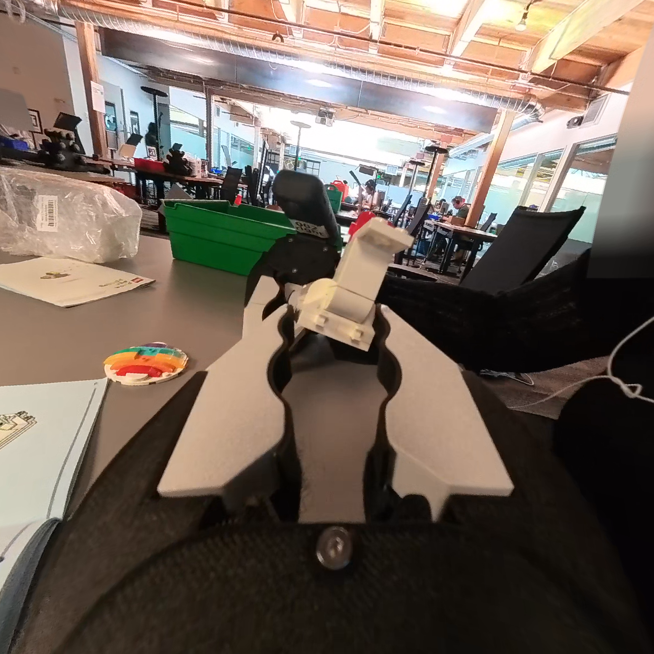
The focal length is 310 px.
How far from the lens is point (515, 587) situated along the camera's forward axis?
0.043 m

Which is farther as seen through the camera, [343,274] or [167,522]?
[343,274]

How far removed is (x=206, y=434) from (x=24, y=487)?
0.556ft

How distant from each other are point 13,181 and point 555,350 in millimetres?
756

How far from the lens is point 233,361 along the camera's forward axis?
0.098 metres

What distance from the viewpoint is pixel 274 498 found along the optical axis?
0.182 metres

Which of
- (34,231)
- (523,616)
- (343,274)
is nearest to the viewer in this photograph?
(523,616)

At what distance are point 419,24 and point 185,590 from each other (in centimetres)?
668.8

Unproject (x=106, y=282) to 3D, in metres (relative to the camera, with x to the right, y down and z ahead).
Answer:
(-0.300, -0.060, 0.435)

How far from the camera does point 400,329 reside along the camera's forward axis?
0.371 ft

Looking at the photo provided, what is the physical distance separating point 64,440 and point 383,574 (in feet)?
0.757

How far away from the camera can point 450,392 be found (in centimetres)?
8.4

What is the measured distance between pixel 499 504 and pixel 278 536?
0.043 m

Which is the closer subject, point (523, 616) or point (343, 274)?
point (523, 616)

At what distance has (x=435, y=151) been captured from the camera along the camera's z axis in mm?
4846

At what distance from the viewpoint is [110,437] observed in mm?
206

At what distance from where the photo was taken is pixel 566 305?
0.326m

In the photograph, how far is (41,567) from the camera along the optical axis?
13.6cm

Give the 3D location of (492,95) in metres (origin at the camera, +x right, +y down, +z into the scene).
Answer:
(2.549, -3.534, 4.749)

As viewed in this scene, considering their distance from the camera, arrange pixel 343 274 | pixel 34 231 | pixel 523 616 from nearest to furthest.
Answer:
1. pixel 523 616
2. pixel 343 274
3. pixel 34 231

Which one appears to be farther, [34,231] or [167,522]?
[34,231]

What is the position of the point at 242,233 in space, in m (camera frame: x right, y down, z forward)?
(-0.142, -0.158, 0.533)

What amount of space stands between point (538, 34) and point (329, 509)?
21.812 ft
